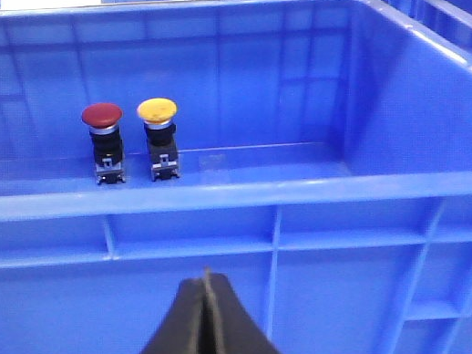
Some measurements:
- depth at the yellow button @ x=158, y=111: 43.6 centimeters
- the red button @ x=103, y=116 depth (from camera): 43.6 centimeters
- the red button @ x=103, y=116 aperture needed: 3.8 centimeters
